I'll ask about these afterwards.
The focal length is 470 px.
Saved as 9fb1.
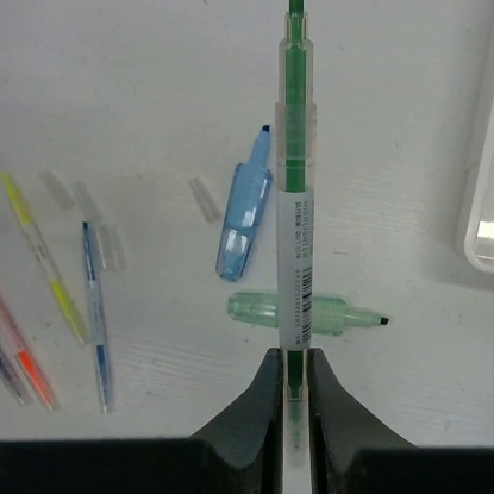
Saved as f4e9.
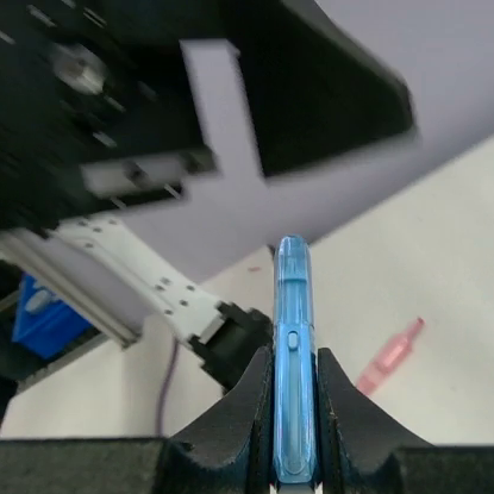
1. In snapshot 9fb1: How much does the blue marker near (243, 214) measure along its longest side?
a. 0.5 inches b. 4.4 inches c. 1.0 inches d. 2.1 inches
b
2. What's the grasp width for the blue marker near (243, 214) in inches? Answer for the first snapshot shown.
1.1 inches
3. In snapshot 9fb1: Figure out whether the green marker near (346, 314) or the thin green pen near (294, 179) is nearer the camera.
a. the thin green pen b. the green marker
a
